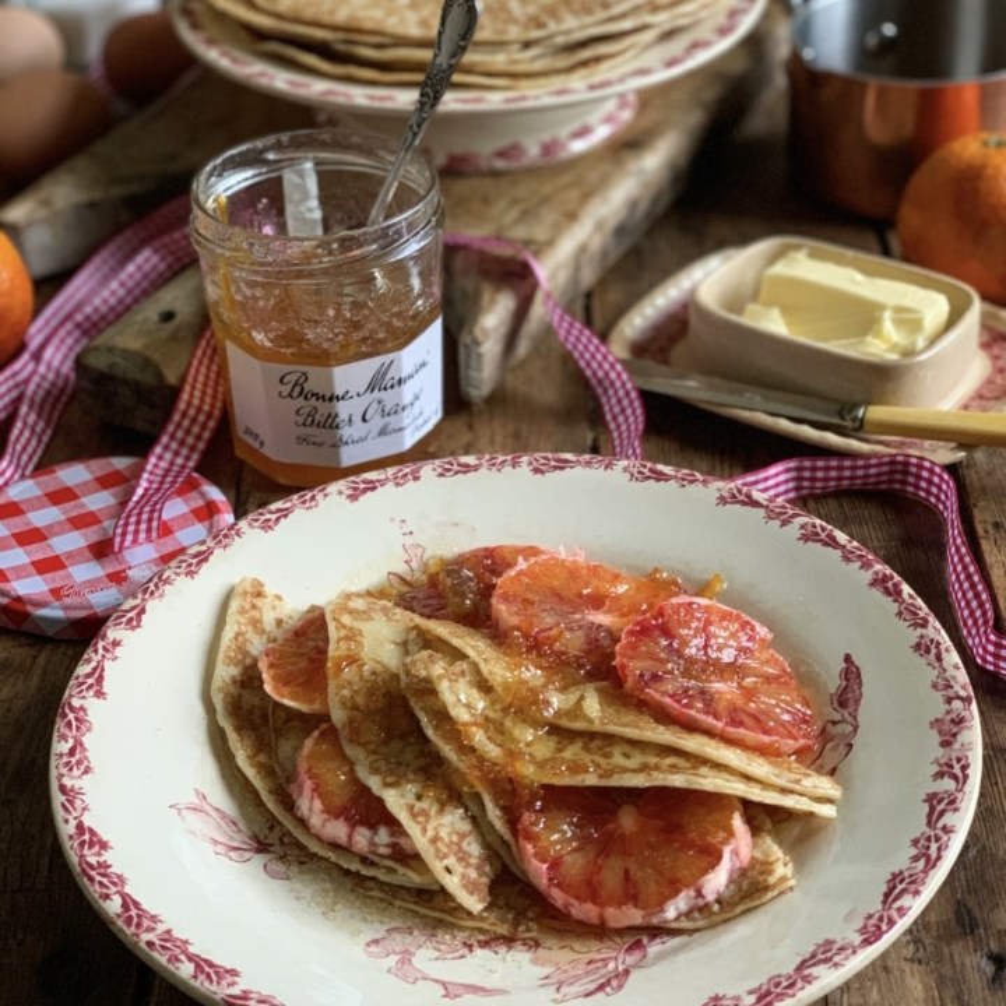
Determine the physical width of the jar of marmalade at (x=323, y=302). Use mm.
76 millimetres
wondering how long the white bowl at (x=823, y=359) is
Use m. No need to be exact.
0.10 metres
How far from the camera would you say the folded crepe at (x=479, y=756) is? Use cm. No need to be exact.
58 centimetres
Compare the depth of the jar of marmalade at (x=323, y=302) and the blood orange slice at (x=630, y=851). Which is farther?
the jar of marmalade
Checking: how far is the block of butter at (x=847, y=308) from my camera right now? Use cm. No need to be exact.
77 centimetres
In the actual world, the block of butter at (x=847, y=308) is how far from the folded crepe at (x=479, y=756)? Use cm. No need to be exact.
27 centimetres
